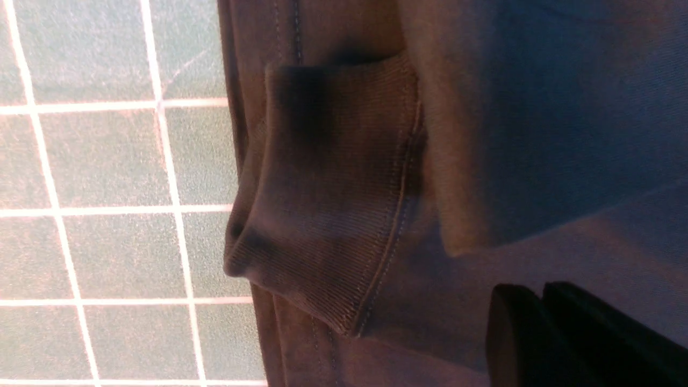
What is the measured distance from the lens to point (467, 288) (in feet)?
0.593

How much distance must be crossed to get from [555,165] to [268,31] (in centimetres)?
10.1

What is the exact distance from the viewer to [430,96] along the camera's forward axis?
148 mm

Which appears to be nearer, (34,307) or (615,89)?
(615,89)

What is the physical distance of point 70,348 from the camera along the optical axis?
0.679 feet

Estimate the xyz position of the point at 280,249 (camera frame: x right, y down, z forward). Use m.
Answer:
(-0.023, 0.018, 0.173)

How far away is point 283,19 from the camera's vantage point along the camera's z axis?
159 millimetres

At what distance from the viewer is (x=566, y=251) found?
0.175m

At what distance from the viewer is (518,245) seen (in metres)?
0.175

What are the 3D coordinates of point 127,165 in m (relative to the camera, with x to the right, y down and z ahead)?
(-0.081, -0.013, 0.180)

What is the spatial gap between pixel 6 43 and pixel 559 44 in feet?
0.602

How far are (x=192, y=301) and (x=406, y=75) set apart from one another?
122mm

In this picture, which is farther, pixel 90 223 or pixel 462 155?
pixel 90 223

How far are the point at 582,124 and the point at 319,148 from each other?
0.273 ft

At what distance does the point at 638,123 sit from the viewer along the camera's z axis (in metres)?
0.153

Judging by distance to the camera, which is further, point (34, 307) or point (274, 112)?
point (34, 307)

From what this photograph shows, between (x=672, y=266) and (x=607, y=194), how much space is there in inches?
1.82

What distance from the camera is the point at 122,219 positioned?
0.187 meters

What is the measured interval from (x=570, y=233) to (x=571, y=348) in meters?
0.091

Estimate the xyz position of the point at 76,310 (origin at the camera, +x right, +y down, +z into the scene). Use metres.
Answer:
(-0.111, 0.046, 0.201)

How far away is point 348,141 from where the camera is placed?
16.4 cm
